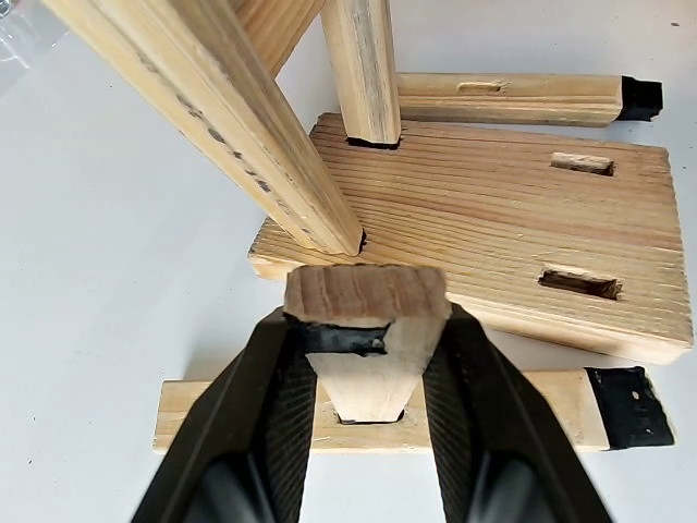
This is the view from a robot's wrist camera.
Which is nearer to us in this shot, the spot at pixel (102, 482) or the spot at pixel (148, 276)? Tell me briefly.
Pretty sure it's the spot at pixel (102, 482).

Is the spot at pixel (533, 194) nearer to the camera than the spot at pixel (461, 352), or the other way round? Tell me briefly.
That's the spot at pixel (461, 352).

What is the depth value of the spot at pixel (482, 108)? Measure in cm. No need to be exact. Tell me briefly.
About 22 cm from the camera.

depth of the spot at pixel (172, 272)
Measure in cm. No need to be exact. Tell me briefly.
21 cm.

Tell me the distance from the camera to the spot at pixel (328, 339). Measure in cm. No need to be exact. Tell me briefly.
7 cm, roughly.

